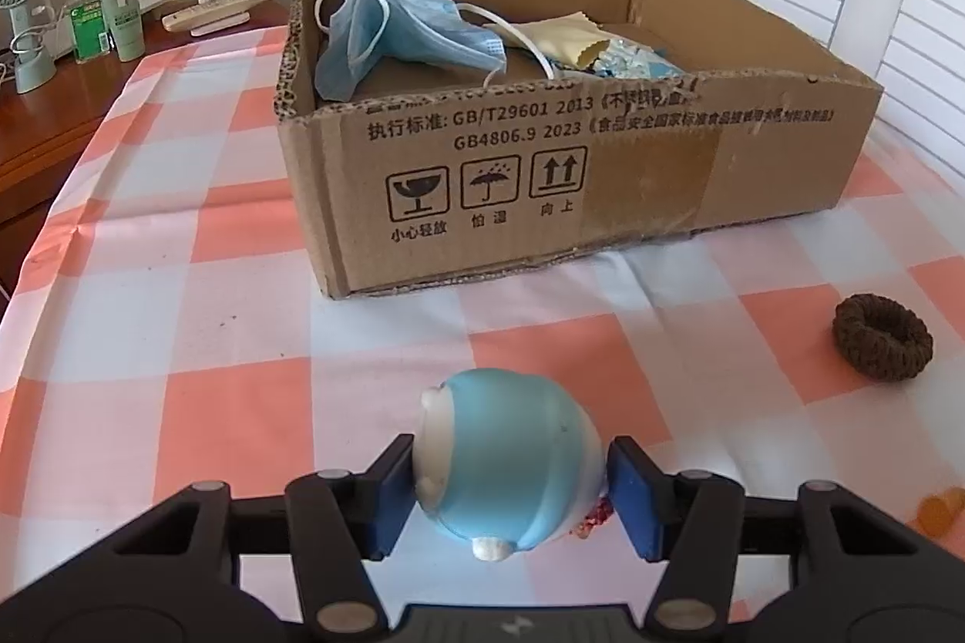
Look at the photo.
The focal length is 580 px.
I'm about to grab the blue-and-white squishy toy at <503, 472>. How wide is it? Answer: 1.8 inches.
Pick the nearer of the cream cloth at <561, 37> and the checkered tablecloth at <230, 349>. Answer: The checkered tablecloth.
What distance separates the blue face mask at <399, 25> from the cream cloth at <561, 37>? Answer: 3.7 inches.
